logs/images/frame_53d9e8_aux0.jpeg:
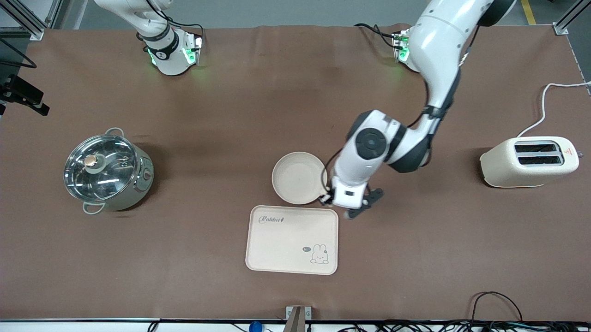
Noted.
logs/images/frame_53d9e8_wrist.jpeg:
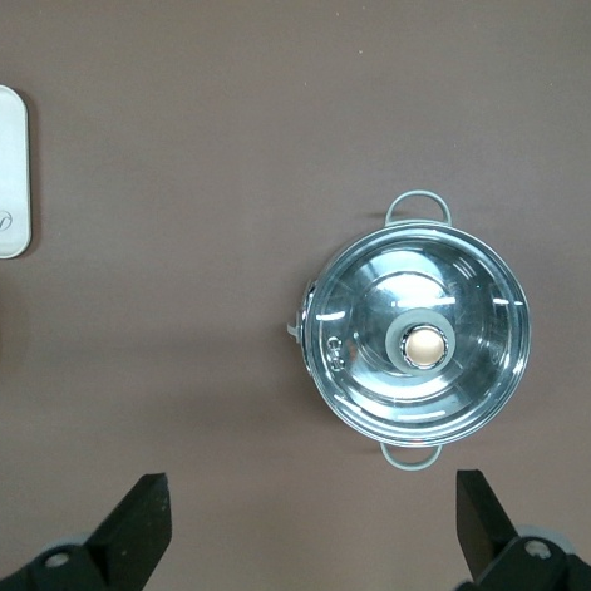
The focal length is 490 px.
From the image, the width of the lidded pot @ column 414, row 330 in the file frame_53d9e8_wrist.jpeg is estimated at 24.7 centimeters.
